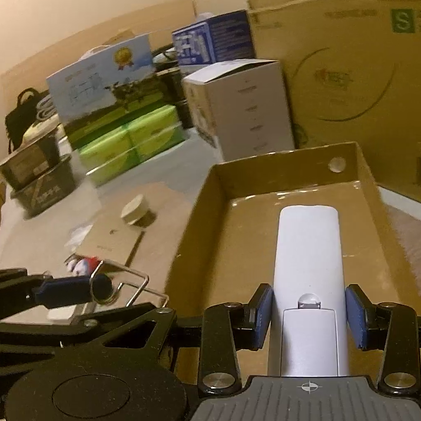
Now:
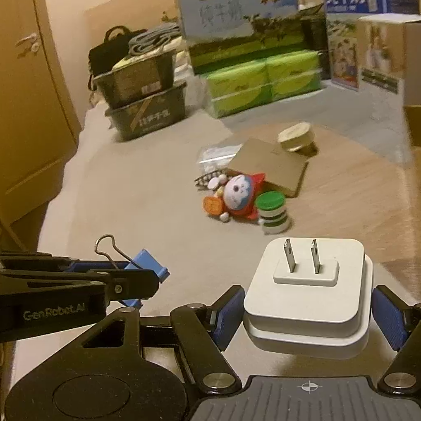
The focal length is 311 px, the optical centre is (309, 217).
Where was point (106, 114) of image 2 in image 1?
[11, 196]
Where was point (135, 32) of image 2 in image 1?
[42, 92]
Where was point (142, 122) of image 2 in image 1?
[39, 199]
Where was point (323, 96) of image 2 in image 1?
[182, 150]
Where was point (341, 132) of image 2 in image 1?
[181, 192]
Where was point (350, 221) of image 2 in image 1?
[159, 289]
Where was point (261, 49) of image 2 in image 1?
[125, 113]
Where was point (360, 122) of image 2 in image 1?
[201, 176]
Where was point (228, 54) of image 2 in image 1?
[97, 126]
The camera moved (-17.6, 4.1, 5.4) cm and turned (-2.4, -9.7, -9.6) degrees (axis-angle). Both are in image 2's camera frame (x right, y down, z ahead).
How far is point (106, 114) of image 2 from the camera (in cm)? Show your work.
In image 1: (11, 196)
Lens distortion: too large to triangulate
Estimated depth ≈ 56.6 cm
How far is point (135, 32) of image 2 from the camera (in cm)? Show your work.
In image 1: (42, 92)
Lens distortion: too large to triangulate
Estimated depth ≈ 119.8 cm
